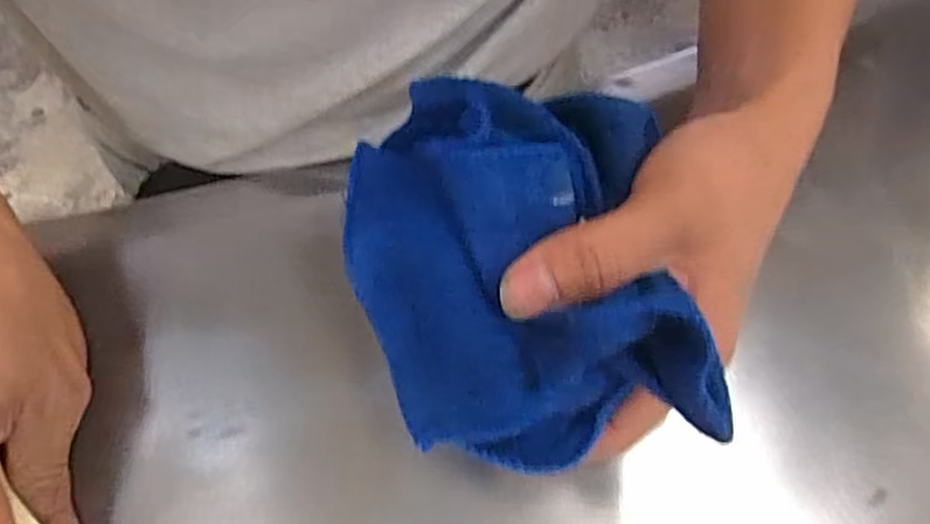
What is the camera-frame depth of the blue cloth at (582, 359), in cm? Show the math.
Edges: (515, 89), (515, 470)
Real size across the line of sight ≈ 13.1 cm
Size in pixels = 470 − 89 = 381 px
Focal length ≈ 680 px
Depth = focal length × real size ÷ size in pixels = 680 × 13.1 ÷ 381 = 23.4 cm
